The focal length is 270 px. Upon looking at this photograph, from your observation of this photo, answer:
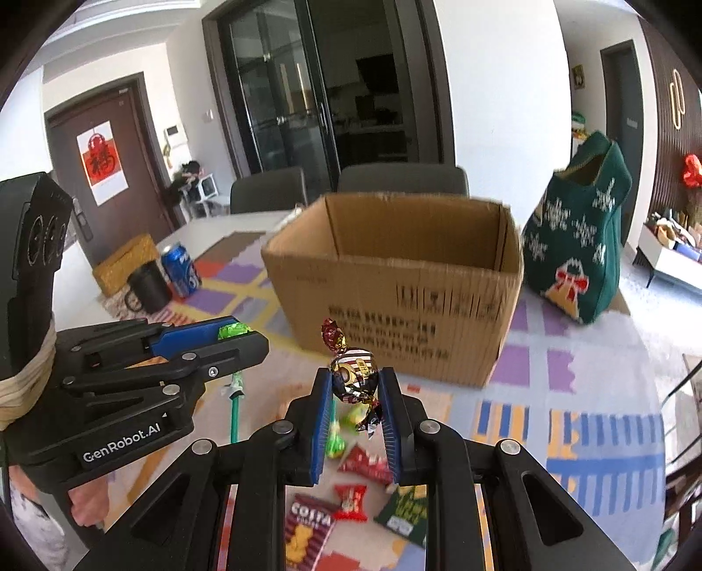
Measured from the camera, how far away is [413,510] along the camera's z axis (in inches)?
6.27

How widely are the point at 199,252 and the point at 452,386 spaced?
0.739 metres

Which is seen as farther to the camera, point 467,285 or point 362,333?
point 362,333

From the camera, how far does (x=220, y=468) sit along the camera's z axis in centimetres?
6.1

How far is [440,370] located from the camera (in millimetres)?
256

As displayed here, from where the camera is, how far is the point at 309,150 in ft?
5.123

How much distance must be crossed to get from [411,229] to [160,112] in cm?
246.6

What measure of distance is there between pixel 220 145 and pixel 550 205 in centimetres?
214.9

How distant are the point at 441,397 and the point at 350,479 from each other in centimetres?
12.3

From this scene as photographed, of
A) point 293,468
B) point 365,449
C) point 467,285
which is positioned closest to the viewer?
point 293,468

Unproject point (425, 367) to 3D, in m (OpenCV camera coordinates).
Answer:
(0.071, 0.065, 0.261)

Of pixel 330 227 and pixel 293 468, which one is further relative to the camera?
pixel 330 227

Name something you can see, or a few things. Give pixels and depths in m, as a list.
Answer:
- box (395,281): 0.201 m
- Costa pack (307,527): 0.168 m
- green knitted bag (579,237): 0.240 m
- black mug (147,288): 0.453 m
- woven basket (125,264): 0.655 m

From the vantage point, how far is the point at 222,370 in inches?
4.37

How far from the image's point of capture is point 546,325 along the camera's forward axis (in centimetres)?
29.8

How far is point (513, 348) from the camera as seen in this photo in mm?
286

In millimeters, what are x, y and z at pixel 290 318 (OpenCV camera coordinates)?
(-73, 18, 297)

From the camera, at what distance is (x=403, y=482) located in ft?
0.208
